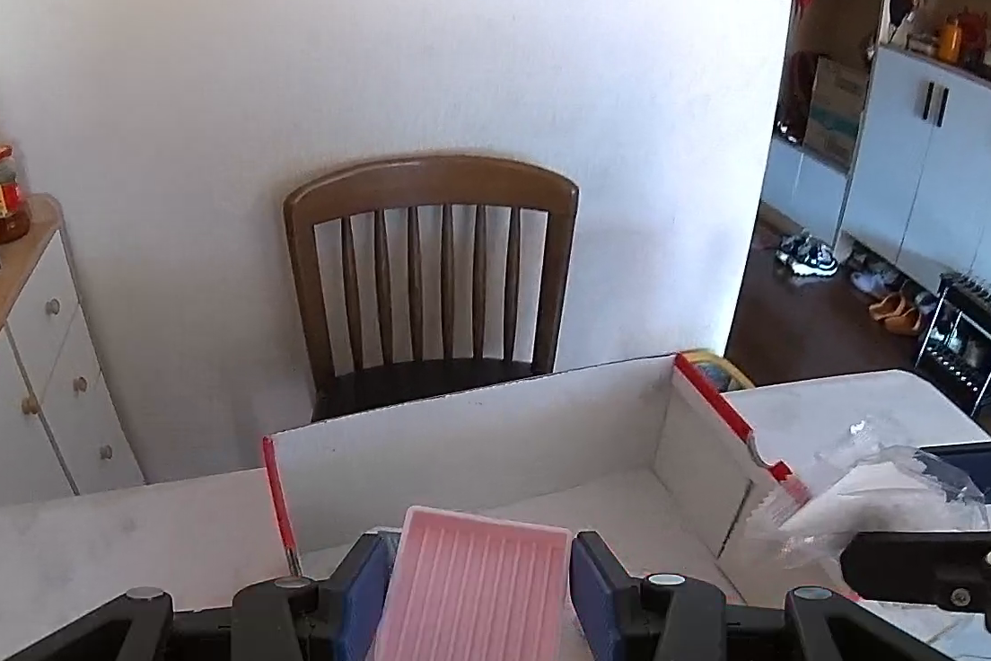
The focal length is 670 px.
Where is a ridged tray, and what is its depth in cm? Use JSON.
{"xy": [473, 609], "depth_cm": 14.0}
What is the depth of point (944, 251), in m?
1.907
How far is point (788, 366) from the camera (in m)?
1.992
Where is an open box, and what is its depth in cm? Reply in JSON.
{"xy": [576, 474], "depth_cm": 47.7}
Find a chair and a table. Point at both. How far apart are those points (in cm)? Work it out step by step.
Chair: pixel (433, 277), depth ≈ 110.1 cm
Table: pixel (38, 555), depth ≈ 40.9 cm
Difference across the image ≈ 39.7 cm
Depth difference = 110.1 - 40.9 = 69.2 cm
Total distance = √(difference across the image² + depth difference²) = √(39.7² + 69.2²) = 79.8 cm
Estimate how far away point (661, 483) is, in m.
0.488
